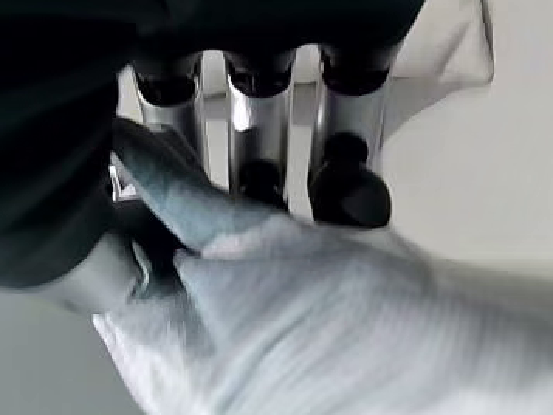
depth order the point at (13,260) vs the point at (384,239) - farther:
the point at (384,239)
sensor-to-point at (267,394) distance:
10.4 cm
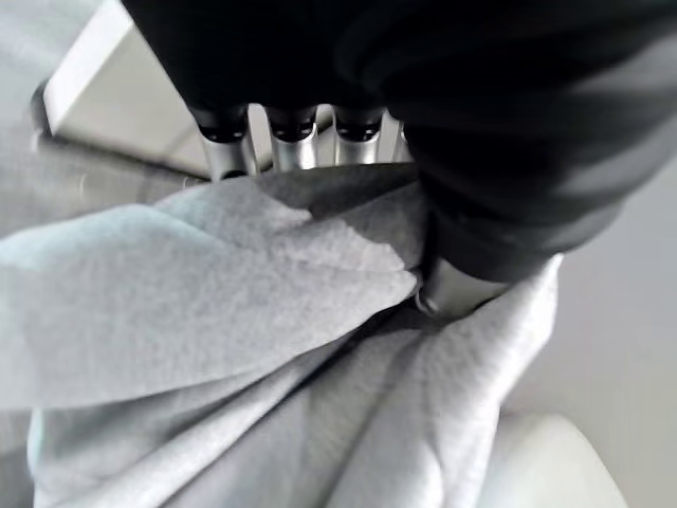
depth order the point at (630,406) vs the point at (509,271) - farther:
the point at (630,406)
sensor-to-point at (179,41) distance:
7.1 cm
